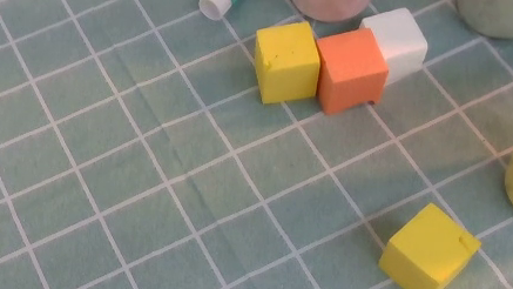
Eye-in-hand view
Were the photo reflected across its horizontal midline, where would the yellow block @ (427, 254) end up, left or right?
right
Was the camera aimed too far left to have the orange block @ (353, 75) centred?
yes
A curtain is lowered over the photo from its top edge. Which of the yellow block @ (427, 254) or the orange block @ (353, 75) gets covered first?
the orange block
